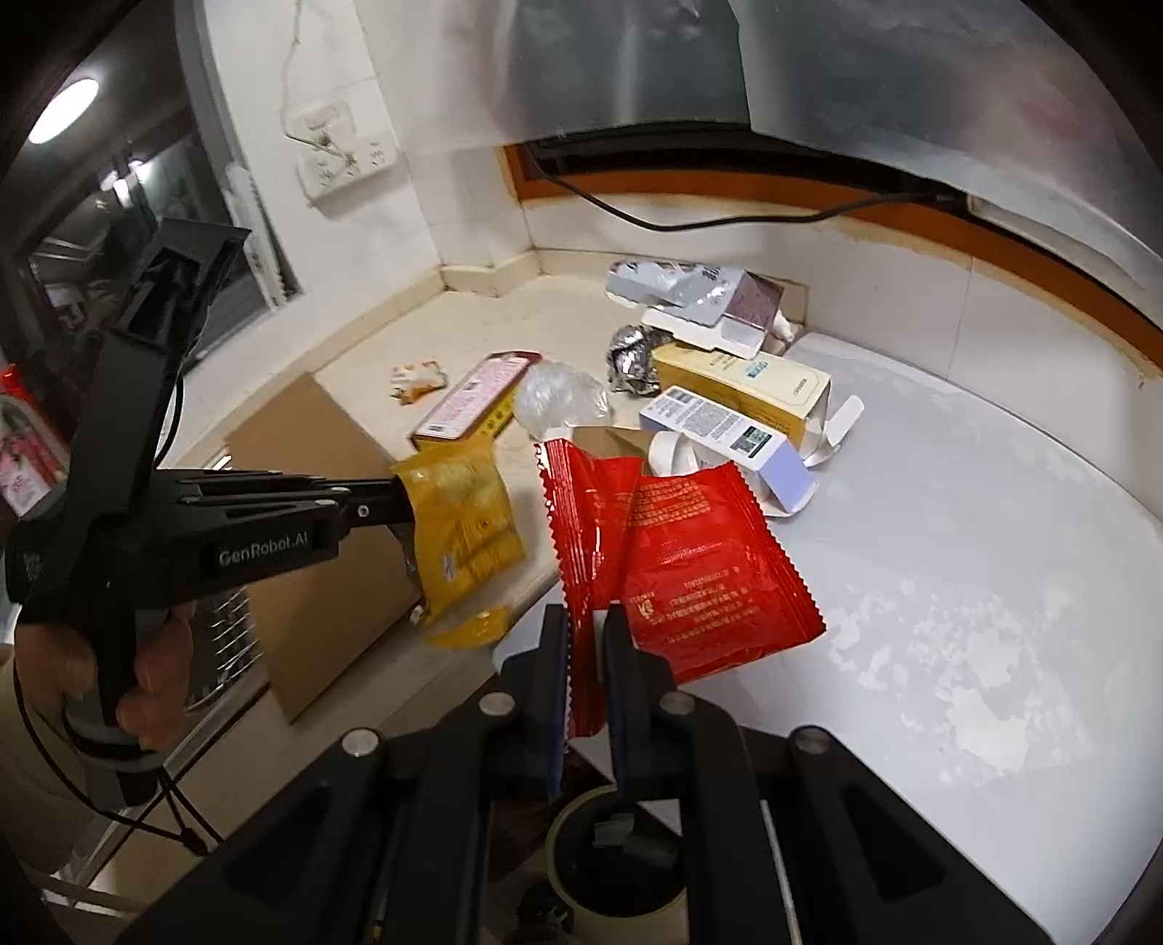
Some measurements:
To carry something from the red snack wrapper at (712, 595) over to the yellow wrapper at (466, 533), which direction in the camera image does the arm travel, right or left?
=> Left
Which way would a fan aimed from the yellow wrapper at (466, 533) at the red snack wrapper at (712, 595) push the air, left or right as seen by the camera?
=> Right
